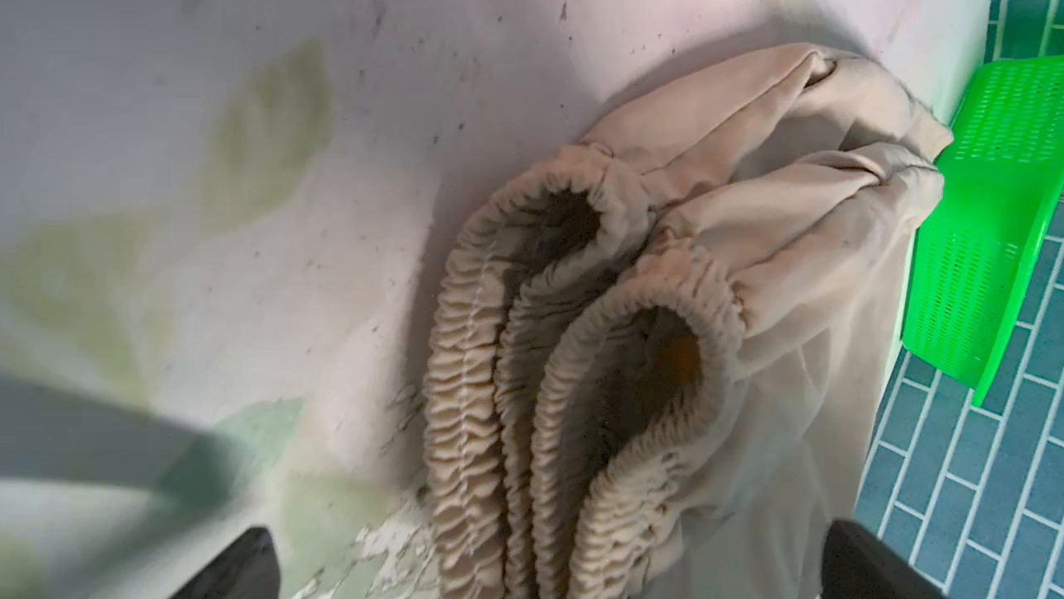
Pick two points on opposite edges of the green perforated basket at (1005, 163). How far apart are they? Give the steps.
True size ≈ 35.2 cm
Opposite edges: (931, 364), (1043, 58)
Size in the image = sqrt((1043 - 931)^2 + (364 - 58)^2) = 326 px
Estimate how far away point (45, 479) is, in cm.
7.7
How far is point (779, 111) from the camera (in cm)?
16.9
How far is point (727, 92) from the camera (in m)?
0.16
